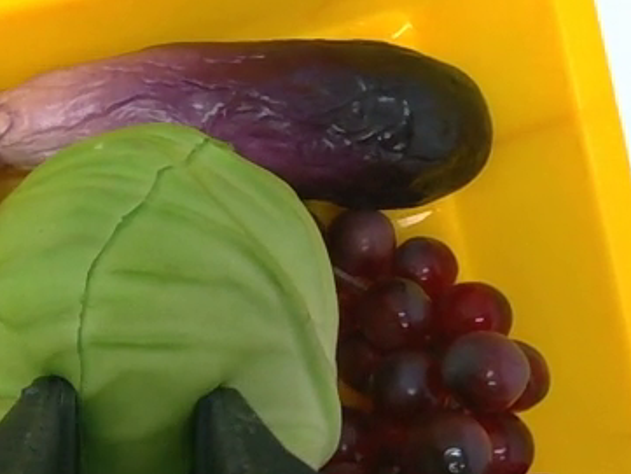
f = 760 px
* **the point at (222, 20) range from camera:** 202 millimetres
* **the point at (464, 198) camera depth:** 249 millimetres
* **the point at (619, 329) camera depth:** 203 millimetres
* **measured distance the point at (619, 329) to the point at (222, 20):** 126 millimetres
